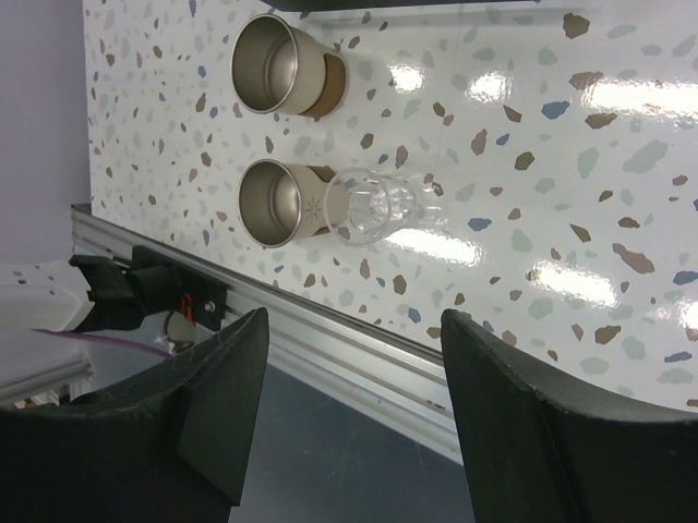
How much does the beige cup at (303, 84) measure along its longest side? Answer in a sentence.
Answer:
The longest visible dimension of the beige cup at (303, 84) is 4.0 in.
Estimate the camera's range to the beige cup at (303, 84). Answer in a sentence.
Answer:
Measured from the camera, the beige cup at (303, 84) is 14.0 in away.
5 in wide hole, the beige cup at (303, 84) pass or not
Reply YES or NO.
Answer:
YES
